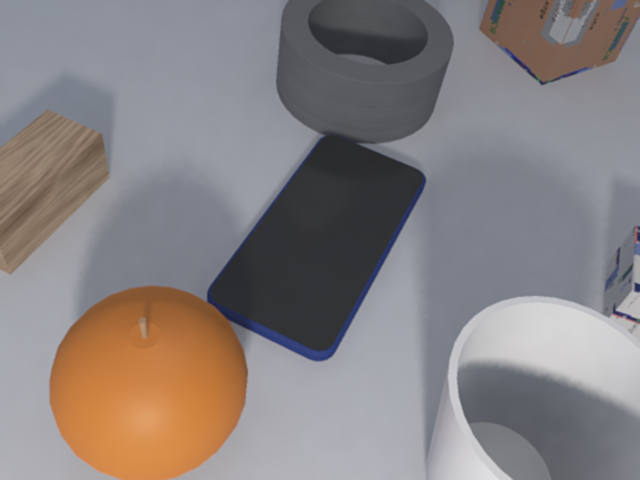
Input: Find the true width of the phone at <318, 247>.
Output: 6.9 centimetres wide.
